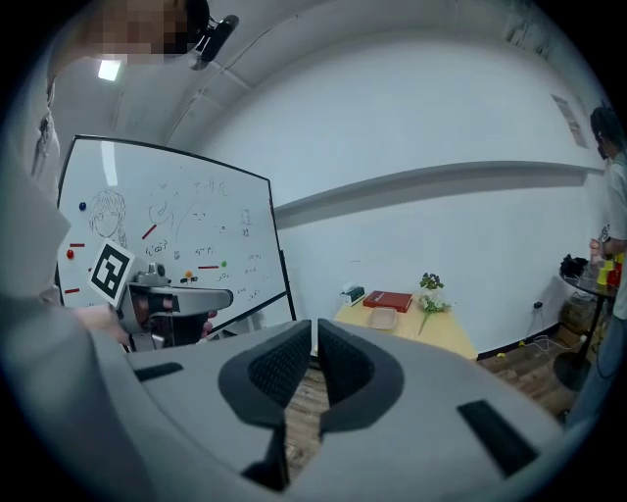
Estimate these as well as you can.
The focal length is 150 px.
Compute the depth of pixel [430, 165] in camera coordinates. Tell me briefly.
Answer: 61.9 cm or so.
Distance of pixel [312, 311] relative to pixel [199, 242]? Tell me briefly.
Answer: Estimated: 96.7 cm.
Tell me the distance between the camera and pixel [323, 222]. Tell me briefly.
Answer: 107.0 cm from the camera.
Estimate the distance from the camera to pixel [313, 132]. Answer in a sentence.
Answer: That's 89.3 cm.
